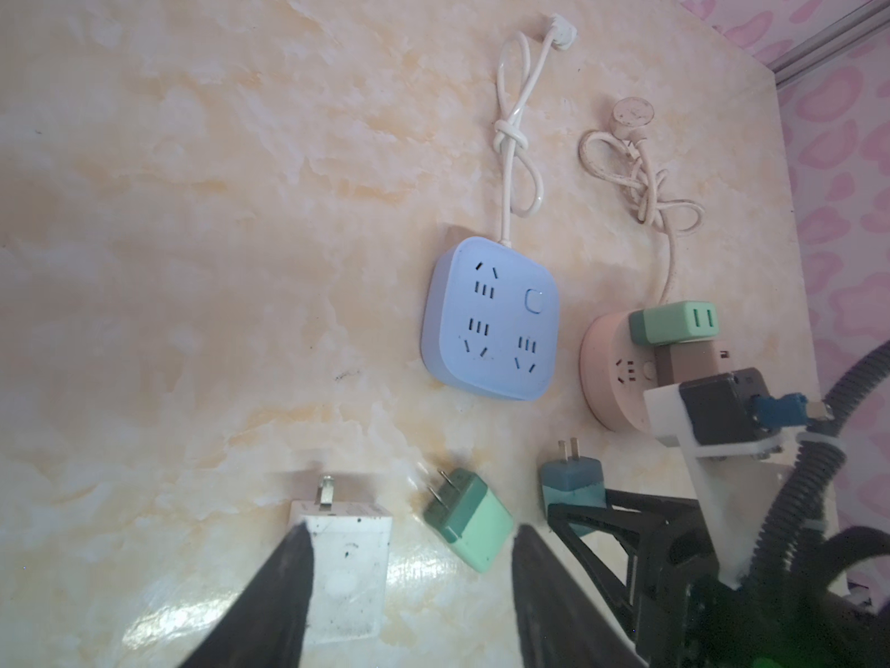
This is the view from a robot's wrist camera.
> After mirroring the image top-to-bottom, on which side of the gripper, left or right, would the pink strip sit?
right
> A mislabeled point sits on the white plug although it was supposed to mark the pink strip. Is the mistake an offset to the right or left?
left
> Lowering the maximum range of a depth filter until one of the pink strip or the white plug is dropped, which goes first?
the pink strip
